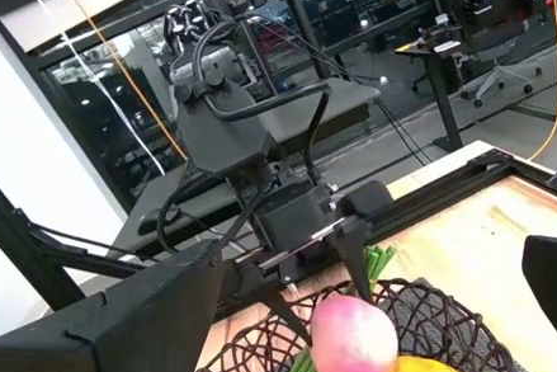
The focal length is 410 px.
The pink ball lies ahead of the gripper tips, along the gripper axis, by 17.4 cm.
